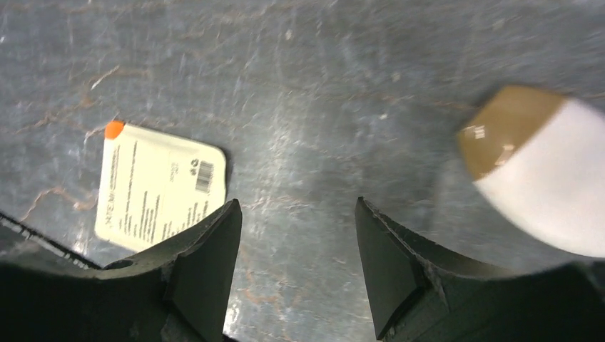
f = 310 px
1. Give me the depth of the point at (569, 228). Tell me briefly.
It's 15 cm away.
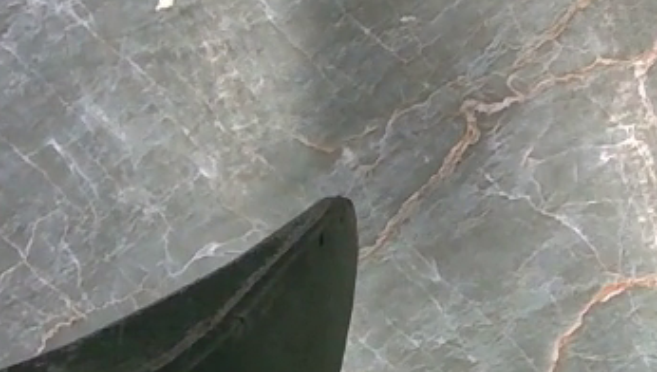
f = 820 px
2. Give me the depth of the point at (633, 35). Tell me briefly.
It's 21 cm away.
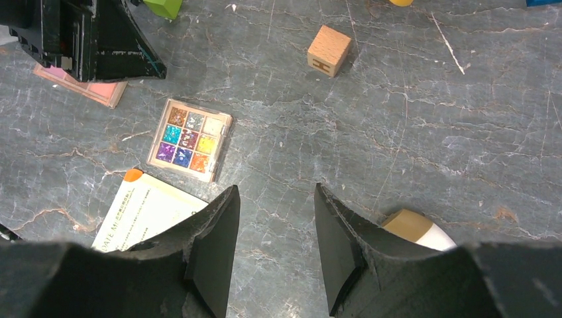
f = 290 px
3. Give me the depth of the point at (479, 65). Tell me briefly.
It's 27 cm away.
